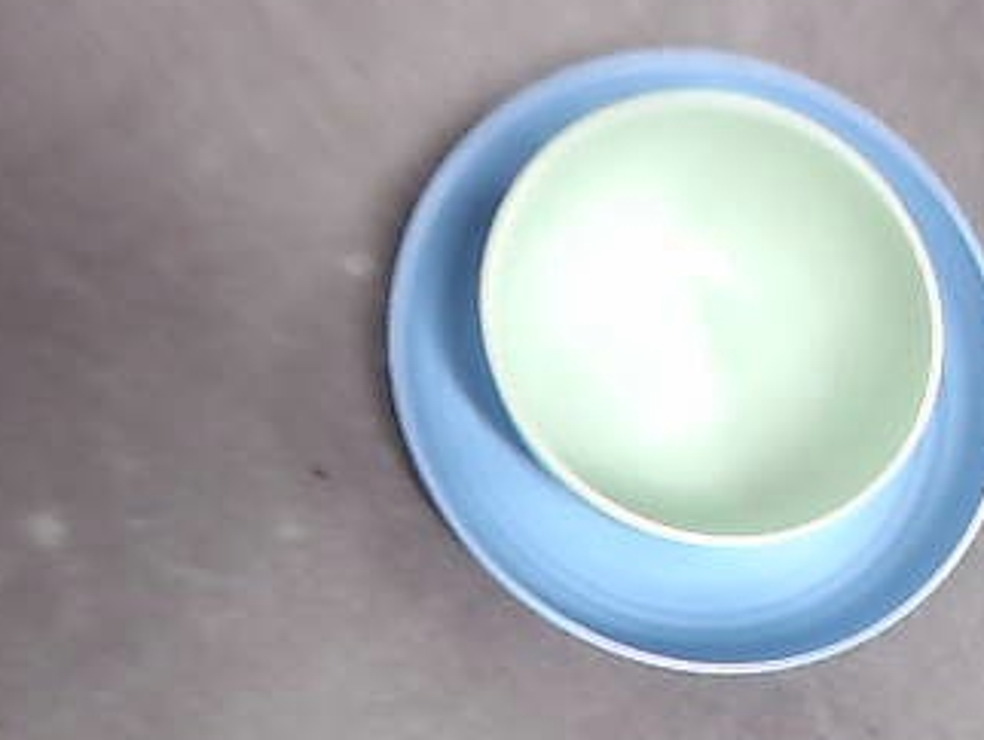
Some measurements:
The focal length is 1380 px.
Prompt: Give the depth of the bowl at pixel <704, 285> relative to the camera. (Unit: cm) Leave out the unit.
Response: 45.4

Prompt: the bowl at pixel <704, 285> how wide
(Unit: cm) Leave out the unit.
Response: 13.7

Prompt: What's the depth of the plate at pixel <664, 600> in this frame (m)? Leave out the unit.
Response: 0.432

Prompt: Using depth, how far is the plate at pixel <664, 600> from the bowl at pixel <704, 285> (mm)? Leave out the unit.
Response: 106

